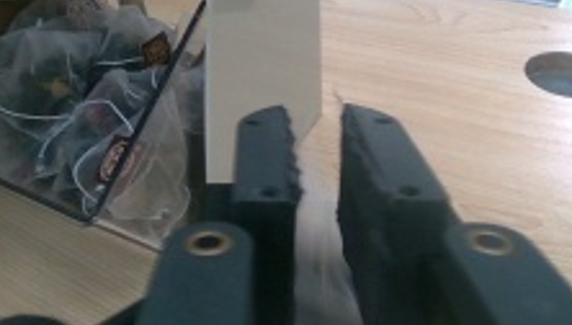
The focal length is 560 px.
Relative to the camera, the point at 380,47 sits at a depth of 15.4 inches.
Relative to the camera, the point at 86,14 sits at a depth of 10.8 inches.
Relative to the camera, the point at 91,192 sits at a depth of 8.4 inches.
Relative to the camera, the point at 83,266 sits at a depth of 10.6 inches.
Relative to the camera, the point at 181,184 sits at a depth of 9.2 inches.
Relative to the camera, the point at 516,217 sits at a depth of 10.9 inches.
